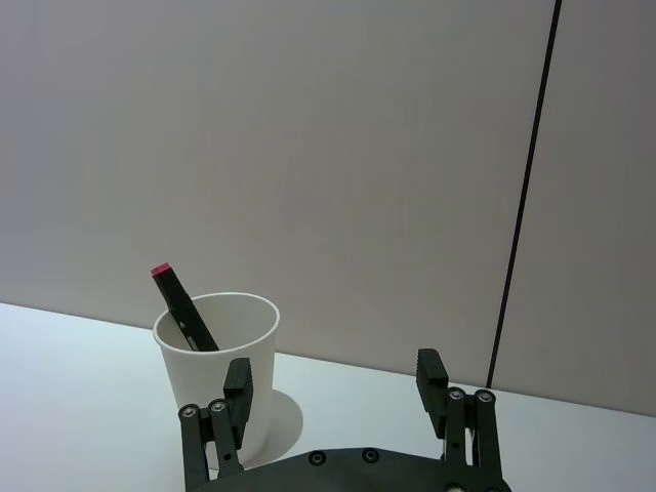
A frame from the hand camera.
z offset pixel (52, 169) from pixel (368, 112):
0.117 m
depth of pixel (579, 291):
0.334 m
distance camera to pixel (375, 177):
0.355 m
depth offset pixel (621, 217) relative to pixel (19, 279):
-0.225 m
